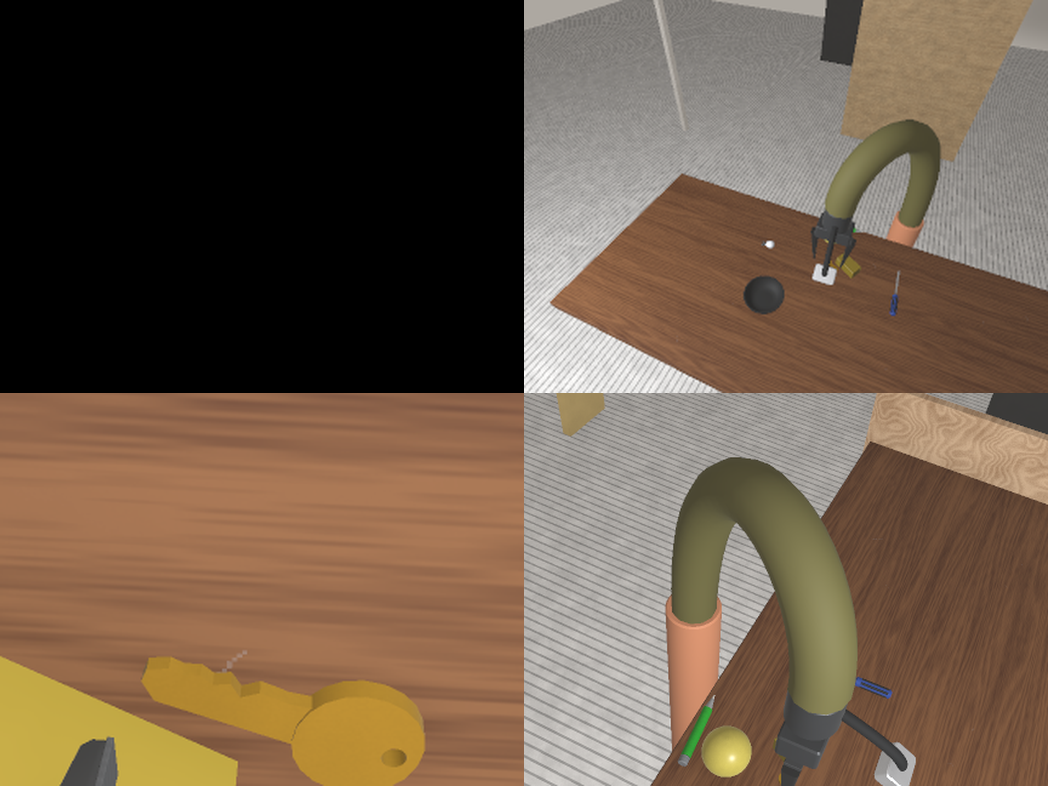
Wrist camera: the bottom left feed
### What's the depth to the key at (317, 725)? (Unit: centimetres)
The camera is 15.8 centimetres from the key at (317, 725).

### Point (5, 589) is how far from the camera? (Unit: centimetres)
15.0 centimetres.

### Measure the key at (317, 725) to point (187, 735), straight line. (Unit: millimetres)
roughly 22 millimetres

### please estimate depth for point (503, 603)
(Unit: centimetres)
Its depth is about 14.7 centimetres.

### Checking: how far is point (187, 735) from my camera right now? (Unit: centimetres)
Roughly 16.6 centimetres.

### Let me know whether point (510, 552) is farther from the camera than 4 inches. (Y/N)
Y.

